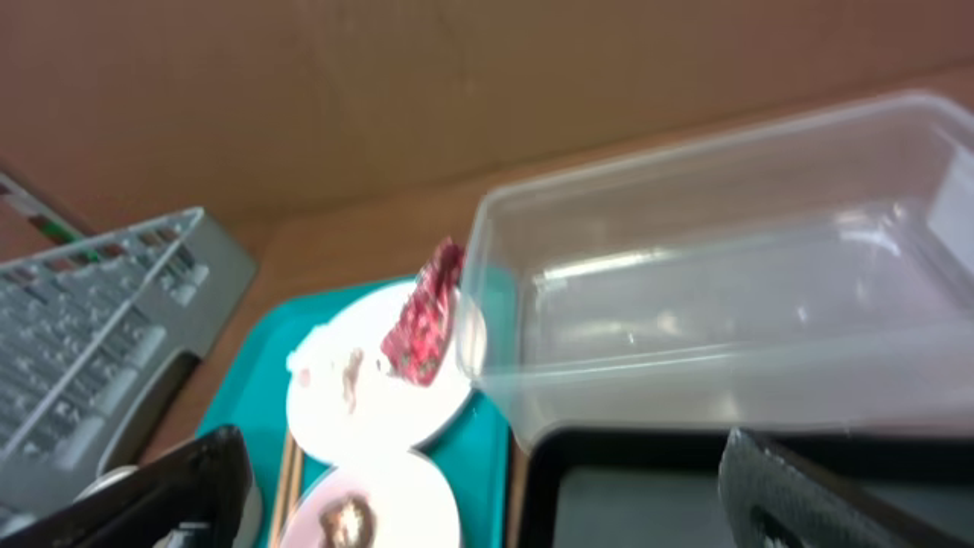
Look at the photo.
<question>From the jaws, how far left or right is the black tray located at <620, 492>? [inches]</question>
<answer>3.3 in right, more or less.</answer>
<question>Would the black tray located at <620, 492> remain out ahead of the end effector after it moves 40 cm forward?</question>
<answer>No.</answer>
